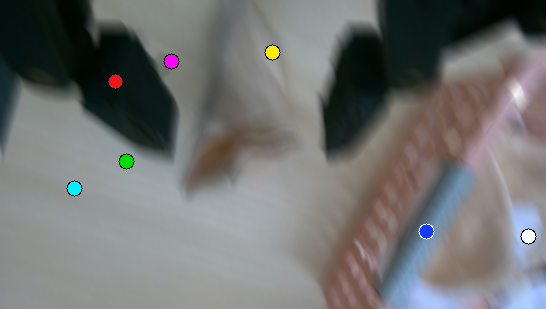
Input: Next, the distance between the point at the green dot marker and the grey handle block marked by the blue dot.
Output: approx 18.8 centimetres
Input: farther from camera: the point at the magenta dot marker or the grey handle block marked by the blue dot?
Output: That's the point at the magenta dot marker.
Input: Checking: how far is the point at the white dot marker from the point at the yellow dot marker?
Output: Around 23.3 centimetres, point to point.
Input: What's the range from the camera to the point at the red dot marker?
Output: I'd say 7.0 centimetres.
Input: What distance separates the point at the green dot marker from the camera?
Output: Its depth is about 19.2 centimetres.
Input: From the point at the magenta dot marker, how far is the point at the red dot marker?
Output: Approximately 12.5 centimetres.
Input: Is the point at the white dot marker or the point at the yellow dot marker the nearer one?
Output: That would be the point at the yellow dot marker.
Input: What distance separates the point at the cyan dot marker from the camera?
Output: It's 19.2 centimetres away.
